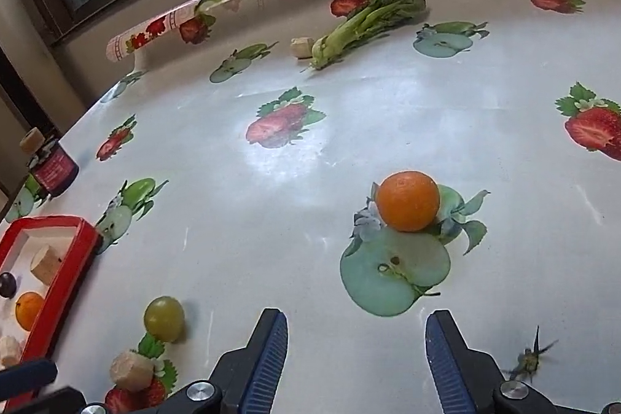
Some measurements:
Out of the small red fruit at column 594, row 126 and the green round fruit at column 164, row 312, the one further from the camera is the small red fruit.
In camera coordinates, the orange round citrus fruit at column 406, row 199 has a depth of 201mm.
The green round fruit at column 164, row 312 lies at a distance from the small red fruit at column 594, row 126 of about 317mm.
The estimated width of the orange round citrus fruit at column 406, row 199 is 36mm.
